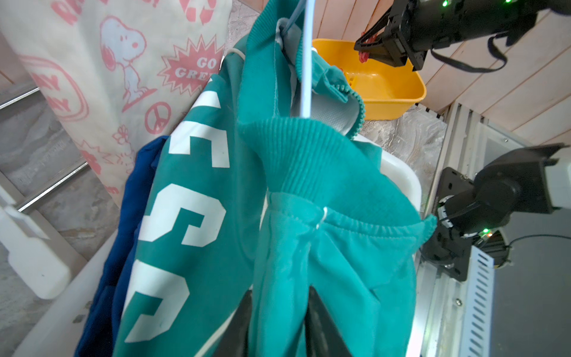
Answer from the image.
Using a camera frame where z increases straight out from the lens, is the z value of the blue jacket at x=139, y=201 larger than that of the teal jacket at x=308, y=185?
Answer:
Yes.
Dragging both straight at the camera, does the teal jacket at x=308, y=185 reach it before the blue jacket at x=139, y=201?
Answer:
Yes.
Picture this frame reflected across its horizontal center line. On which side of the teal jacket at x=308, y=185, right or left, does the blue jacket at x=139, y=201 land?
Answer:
Left.
